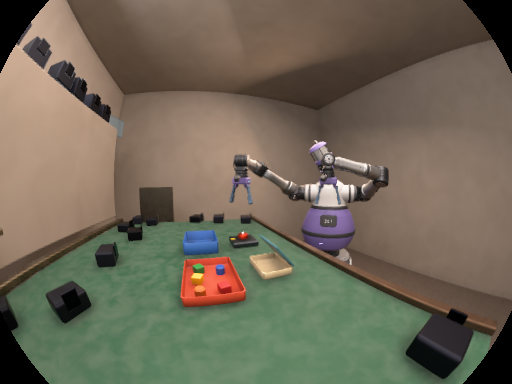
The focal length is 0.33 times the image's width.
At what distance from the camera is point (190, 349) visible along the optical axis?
0.21 m

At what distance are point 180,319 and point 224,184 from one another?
254.4 cm

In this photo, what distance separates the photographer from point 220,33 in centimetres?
126.4

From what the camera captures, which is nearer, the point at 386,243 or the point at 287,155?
the point at 386,243

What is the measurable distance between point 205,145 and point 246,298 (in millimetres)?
2605

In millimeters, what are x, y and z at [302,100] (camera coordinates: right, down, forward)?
(929, -1828, 2974)

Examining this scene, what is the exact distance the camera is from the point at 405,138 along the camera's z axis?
5.247 ft

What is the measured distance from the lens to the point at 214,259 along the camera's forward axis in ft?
1.94

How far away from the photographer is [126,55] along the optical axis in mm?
1193

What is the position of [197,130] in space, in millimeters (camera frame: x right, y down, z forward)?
(-971, -1021, 2584)

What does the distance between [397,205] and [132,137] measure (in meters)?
4.21

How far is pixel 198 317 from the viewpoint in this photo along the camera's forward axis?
0.31 metres

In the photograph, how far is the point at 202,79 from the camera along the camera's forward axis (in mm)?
2188

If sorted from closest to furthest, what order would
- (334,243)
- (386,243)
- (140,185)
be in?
1. (334,243)
2. (386,243)
3. (140,185)

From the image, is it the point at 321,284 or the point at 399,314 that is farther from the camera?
the point at 321,284

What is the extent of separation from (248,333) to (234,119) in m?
2.98

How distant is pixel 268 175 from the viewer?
1.16 m

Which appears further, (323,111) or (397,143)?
(323,111)

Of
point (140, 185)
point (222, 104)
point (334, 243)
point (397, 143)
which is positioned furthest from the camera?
point (222, 104)

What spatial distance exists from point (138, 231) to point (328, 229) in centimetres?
117.7

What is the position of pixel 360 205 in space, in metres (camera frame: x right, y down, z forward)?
(1.753, 0.227, 2.478)

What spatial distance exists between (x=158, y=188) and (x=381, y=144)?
310.9cm

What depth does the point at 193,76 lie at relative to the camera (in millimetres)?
2068
